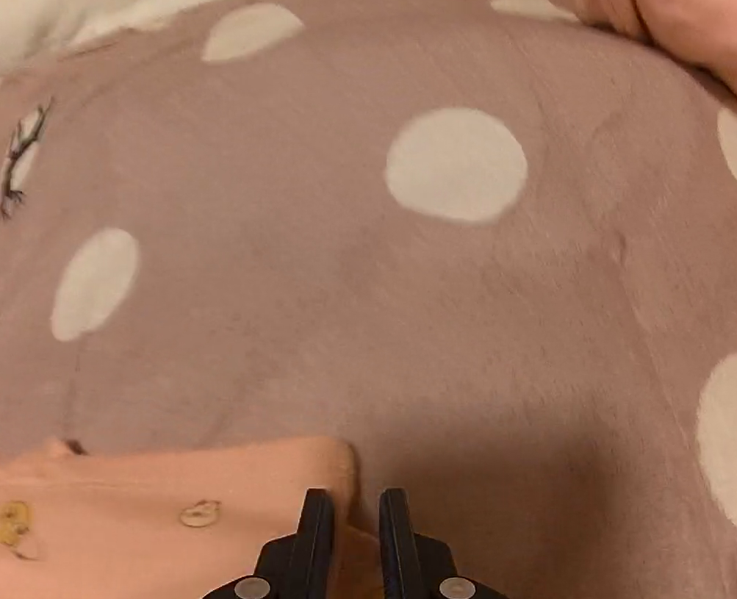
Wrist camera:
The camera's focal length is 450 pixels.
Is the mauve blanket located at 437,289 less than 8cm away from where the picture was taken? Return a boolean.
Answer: False
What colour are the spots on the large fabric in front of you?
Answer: Cream white
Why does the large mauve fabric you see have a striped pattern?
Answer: It isn't striped; the mauve fabric has a pattern of pale spots.
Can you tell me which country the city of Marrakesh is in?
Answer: Morocco
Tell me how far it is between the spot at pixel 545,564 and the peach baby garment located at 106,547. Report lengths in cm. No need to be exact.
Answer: 14
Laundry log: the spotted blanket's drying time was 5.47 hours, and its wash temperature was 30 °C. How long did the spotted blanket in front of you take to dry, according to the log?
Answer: 5.47 hours
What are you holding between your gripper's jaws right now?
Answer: Nothing visible between them
